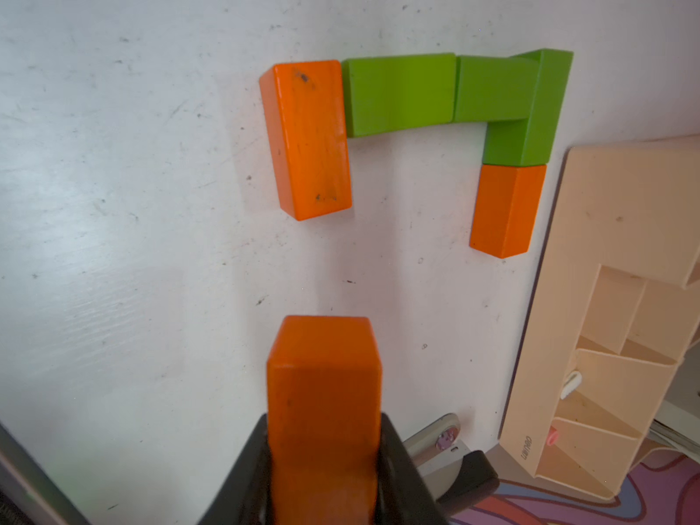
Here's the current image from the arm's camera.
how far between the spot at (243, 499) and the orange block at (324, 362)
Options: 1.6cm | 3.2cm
3.2cm
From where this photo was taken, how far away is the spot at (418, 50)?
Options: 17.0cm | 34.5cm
17.0cm
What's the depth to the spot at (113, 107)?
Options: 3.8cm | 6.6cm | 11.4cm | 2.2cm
11.4cm
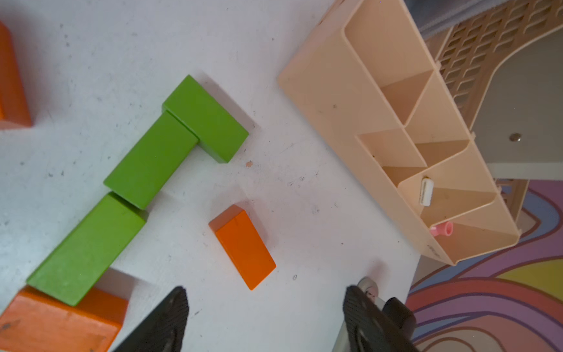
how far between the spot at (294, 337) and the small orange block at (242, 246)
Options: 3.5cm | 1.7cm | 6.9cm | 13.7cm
13.7cm
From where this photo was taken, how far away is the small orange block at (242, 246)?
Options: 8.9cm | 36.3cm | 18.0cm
18.0cm
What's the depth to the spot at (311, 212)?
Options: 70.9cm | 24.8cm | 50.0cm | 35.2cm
24.8cm
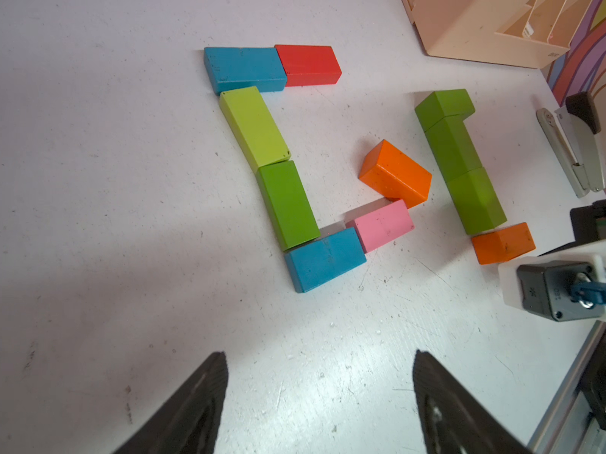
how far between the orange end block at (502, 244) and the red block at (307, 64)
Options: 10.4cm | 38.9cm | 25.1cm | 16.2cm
25.1cm
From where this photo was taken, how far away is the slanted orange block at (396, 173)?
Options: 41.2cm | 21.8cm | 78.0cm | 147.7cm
21.8cm
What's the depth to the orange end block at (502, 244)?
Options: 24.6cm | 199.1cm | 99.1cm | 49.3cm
24.6cm
